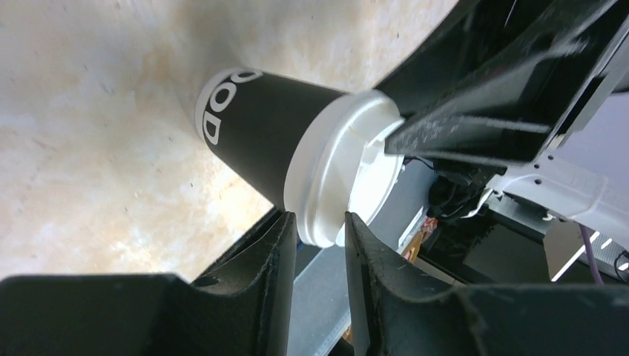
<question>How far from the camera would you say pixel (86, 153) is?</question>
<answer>16.7 cm</answer>
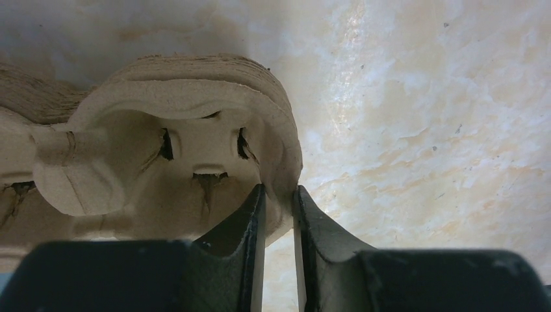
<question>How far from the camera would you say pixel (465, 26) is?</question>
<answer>20.0 cm</answer>
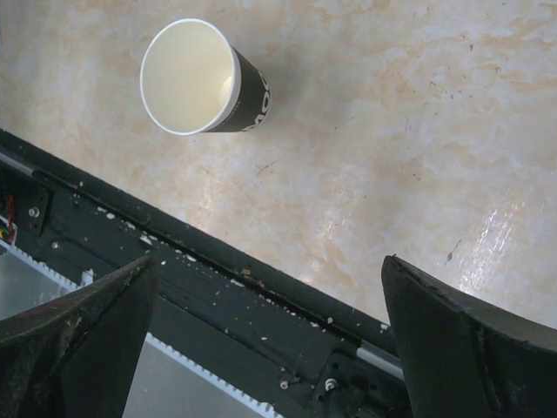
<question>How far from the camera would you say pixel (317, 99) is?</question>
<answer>36.8 cm</answer>
